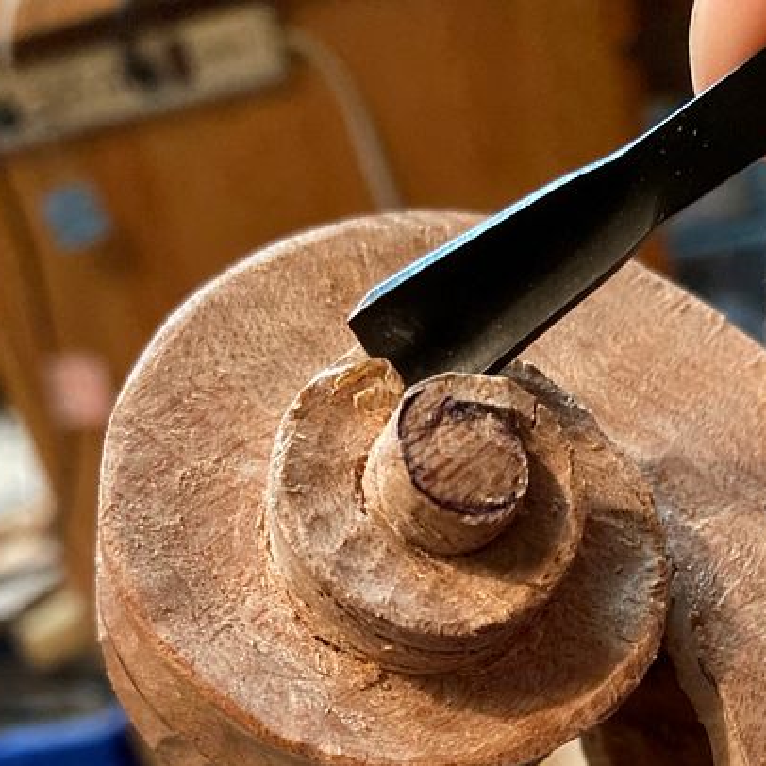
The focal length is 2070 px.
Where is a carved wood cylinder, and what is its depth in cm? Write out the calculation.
Position in the image: (359, 559)
Endpoints: (166, 327), (529, 763)
Span in pixels = √((529 − 166)² + (763 − 327)²) = 567 px
Physical span ≈ 4.1 cm
Depth = focal length × physical span / span in pixels = 2070 × 4.1 / 567 = 15.0 cm
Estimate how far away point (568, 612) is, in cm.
15.1
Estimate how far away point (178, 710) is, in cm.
15.1
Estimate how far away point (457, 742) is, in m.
0.149
